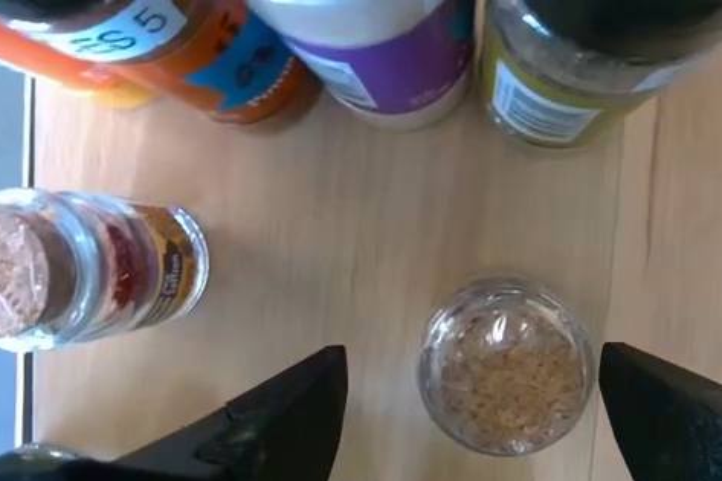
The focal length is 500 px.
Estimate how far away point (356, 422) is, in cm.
16.1
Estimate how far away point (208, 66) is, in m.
0.104
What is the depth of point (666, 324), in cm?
19.4
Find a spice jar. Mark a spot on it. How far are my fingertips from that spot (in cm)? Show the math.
Where the fingertips would meet: pixel (477, 365), depth ≈ 11.0 cm
Spice jar: pixel (78, 266), depth ≈ 10.8 cm
Forward = object depth - fingertip depth = 10.8 - 11.0 = -0.2 cm
Right of the fingertips ≈ -8.8 cm
Down from the fingertips ≈ -2.2 cm
Total distance = sqrt(forward^2 + right^2 + down^2) = sqrt((-0.2)^2 + (-8.8)^2 + (-2.2)^2) = 9.1 cm
